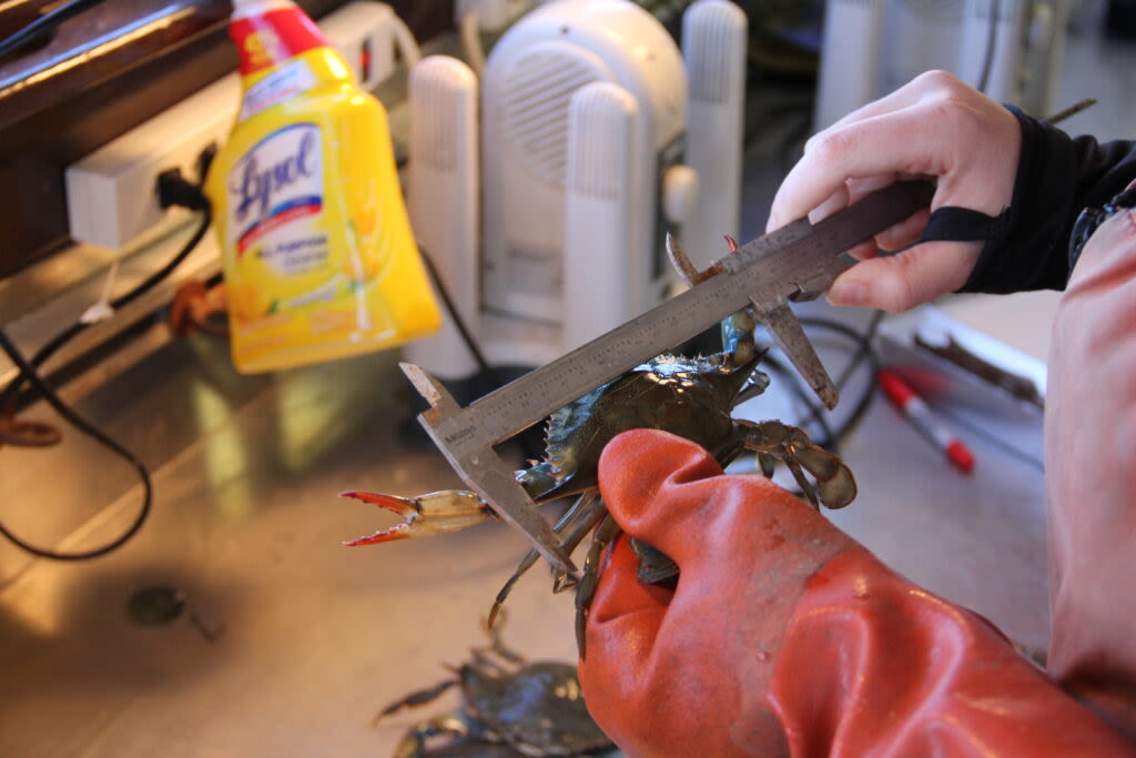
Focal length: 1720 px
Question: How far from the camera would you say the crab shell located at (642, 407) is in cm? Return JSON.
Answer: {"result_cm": 76.3}

